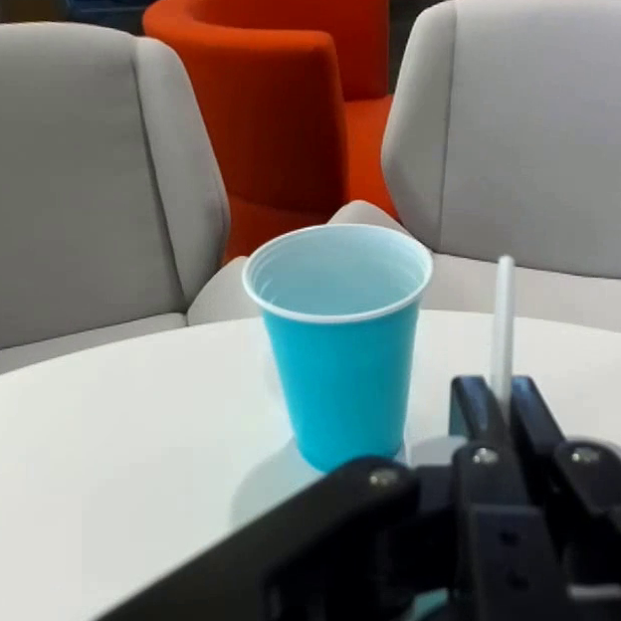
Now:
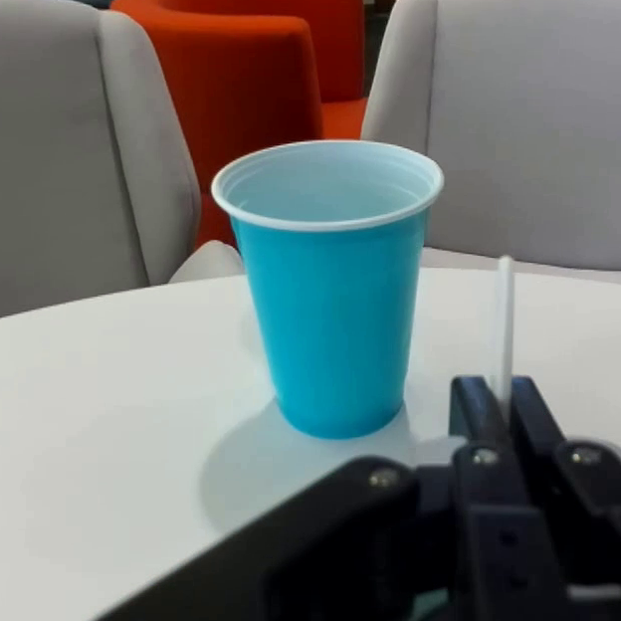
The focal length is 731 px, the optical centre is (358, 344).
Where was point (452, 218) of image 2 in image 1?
[467, 226]
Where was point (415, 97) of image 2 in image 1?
[434, 110]
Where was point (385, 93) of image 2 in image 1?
[406, 105]
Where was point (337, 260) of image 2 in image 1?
[345, 343]
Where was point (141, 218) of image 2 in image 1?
[174, 232]
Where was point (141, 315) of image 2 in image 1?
[180, 355]
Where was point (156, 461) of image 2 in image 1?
[196, 493]
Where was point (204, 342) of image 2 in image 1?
[235, 382]
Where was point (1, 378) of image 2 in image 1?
[64, 414]
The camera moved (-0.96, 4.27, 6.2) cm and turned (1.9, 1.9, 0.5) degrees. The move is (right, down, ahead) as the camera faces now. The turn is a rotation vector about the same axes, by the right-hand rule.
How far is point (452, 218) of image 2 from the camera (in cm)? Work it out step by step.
In image 1: (467, 226)
Lens distortion: small
Corrected for the turn = (467, 226) rotated by (-1.9, -1.9, -0.5) degrees = (441, 250)
Parallax in y = 250 - 218 = 32 px
Pixels from centre = 250 - 344 = -94 px
Depth = (focal length × move down - pixels from centre × move ahead) / parallax = (731 × 4.27 - (-94) × 6.2) / 32 = (3121.37 - (-582.8)) / 32 = 3704.17 / 32 = 115.8 cm
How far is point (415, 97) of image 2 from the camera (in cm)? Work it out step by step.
In image 1: (434, 110)
Lens distortion: small
Corrected for the turn = (434, 110) rotated by (-1.9, -1.9, -0.5) degrees = (407, 137)
Parallax in y = 137 - 97 = 40 px
Pixels from centre = 137 - 344 = -207 px
Depth = (focal length × move down - pixels from centre × move ahead) / parallax = (731 × 4.27 - (-207) × 6.2) / 40 = (3121.37 - (-1283.4)) / 40 = 4404.77 / 40 = 110.1 cm
